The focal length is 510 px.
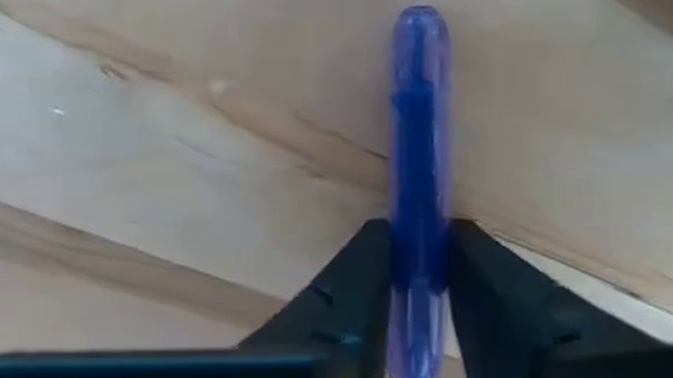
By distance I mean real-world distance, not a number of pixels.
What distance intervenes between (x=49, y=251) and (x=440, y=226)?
0.253ft

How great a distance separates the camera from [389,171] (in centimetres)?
9.4

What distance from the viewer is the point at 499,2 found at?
0.256 ft

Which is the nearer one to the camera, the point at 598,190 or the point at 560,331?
the point at 560,331

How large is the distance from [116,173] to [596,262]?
0.099 metres

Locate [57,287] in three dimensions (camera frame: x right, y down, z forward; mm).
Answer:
(-58, 20, 111)

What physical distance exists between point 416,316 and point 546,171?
3.8 centimetres

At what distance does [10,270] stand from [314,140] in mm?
69

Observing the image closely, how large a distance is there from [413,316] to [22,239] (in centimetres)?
7.8

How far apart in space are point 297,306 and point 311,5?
0.148 feet

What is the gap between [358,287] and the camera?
7.4 centimetres

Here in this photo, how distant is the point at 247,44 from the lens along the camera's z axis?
8.2 centimetres

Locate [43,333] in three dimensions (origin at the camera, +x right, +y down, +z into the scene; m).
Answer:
(-0.064, 0.031, 0.119)

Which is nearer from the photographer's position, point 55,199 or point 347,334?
point 347,334

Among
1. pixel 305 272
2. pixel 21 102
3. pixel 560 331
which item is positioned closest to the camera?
pixel 560 331

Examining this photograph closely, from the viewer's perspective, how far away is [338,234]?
4.07 inches

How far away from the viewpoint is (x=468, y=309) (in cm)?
8.7

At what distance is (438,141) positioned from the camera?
8.9cm

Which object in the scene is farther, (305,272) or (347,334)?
(305,272)

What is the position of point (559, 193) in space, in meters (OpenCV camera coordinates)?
(0.044, 0.001, 0.098)

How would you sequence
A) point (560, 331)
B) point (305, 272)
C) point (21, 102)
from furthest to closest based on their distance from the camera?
point (305, 272) → point (21, 102) → point (560, 331)

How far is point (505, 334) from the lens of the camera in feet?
0.229

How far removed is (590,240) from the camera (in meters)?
0.105
